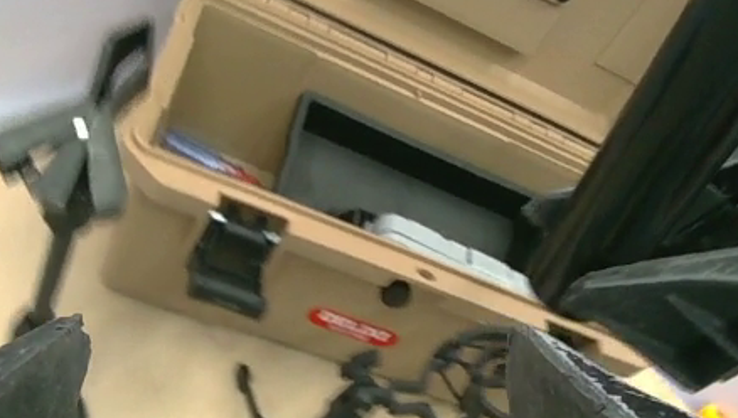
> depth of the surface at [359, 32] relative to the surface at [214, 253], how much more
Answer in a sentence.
Relative to the camera, the surface at [359, 32] is deeper than the surface at [214, 253] by 18.2 centimetres.
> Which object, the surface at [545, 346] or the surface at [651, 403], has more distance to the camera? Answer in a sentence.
Given the surface at [545, 346] and the surface at [651, 403], the farther one from the lens is the surface at [545, 346].
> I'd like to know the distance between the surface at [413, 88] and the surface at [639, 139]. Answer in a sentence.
The surface at [413, 88] and the surface at [639, 139] sit about 45.2 centimetres from each other.
